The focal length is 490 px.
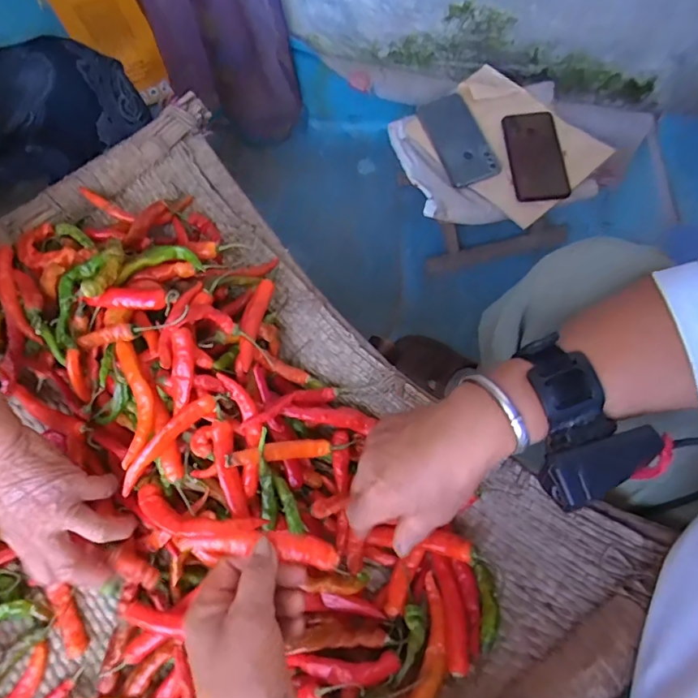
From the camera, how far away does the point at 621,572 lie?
0.352m

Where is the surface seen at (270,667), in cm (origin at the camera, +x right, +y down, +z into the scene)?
(-4.3, 17.4, 26.6)

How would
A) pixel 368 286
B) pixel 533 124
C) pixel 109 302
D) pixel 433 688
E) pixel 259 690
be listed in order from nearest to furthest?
1. pixel 259 690
2. pixel 433 688
3. pixel 109 302
4. pixel 533 124
5. pixel 368 286

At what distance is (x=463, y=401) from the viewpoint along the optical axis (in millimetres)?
311

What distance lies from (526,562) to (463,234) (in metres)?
0.611

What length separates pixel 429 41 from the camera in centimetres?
83.5

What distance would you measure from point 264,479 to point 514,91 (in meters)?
0.741

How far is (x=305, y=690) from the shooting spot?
35.6 cm

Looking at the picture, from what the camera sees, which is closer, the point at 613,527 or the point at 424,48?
the point at 613,527

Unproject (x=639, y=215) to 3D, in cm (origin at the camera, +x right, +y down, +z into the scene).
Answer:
(60.3, -27.8, 102.4)

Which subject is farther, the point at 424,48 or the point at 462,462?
the point at 424,48

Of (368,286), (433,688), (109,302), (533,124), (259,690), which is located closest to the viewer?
(259,690)

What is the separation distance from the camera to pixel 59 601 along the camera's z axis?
405mm

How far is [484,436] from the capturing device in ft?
0.967

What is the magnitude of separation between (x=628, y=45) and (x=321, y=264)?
2.143 feet

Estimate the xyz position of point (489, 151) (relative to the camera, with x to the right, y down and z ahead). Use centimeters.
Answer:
(21.8, -30.6, 75.7)

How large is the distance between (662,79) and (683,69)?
0.115 ft

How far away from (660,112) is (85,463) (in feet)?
3.781

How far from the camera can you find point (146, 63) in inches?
37.06

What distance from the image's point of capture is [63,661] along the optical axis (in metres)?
0.401

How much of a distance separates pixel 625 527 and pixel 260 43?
0.837m

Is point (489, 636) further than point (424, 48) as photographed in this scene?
No

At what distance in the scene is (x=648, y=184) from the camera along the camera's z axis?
3.333ft
